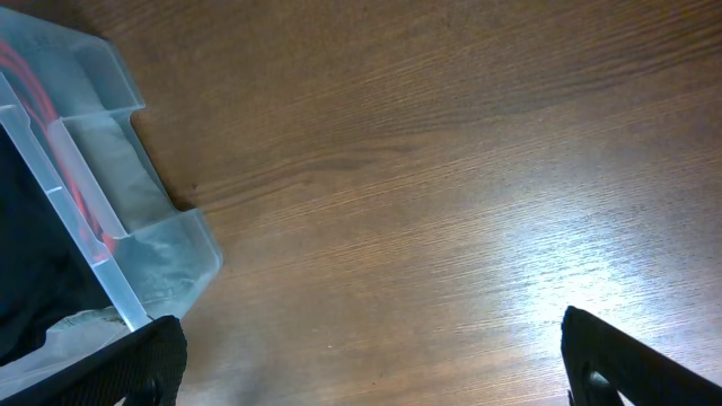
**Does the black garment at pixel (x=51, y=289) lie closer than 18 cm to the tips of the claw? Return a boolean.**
false

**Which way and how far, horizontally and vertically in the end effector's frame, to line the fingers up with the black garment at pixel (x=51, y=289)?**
left by 26.6 cm / down by 12.8 cm

